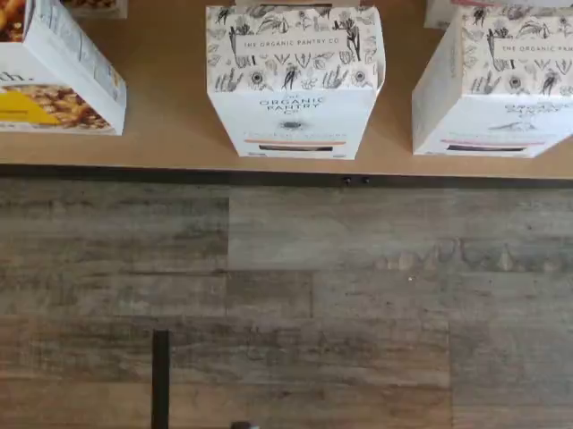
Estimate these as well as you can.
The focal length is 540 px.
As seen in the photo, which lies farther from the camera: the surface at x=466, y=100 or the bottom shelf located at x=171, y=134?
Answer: The more distant is the bottom shelf located at x=171, y=134.
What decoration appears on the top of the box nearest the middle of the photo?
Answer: It is decorated with dark line drawings of plants and vegetables on a white background.
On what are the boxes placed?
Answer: A brown shelf
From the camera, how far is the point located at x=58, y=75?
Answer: About 41.4 cm from the camera.
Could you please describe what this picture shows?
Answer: The picture shows a downward view of several packaged food boxes lined up along the edge of a brown shelf, with grey-brown wood-look planks below.
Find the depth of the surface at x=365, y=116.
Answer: The surface at x=365, y=116 sits about 42.6 cm away.
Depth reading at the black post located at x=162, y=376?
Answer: I'd say 59.9 cm.
